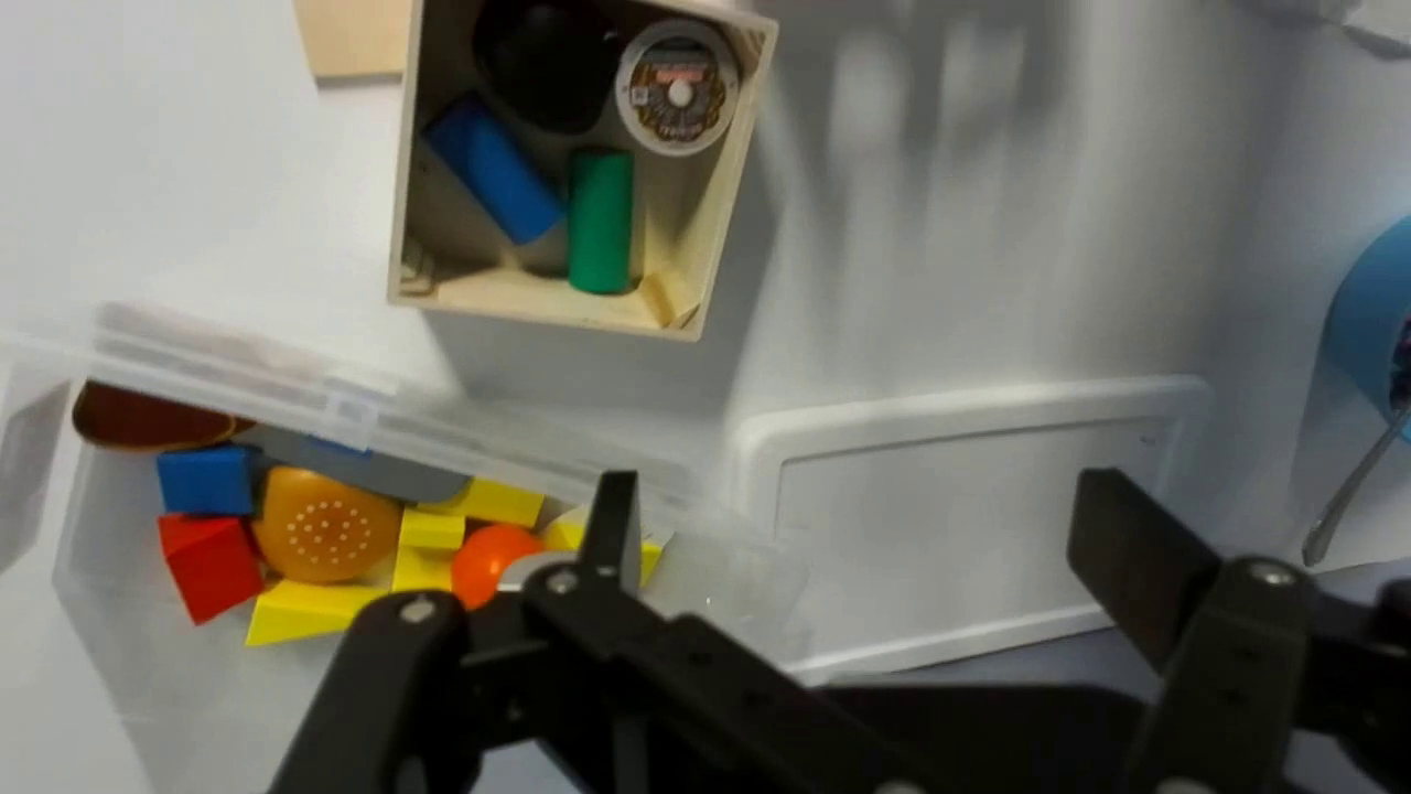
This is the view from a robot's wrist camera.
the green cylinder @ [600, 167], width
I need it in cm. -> 2.8 centimeters
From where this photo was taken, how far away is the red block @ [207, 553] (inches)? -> 14.6 inches
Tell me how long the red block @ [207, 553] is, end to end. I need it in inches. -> 1.9 inches
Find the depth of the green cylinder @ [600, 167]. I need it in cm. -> 34.9 centimeters
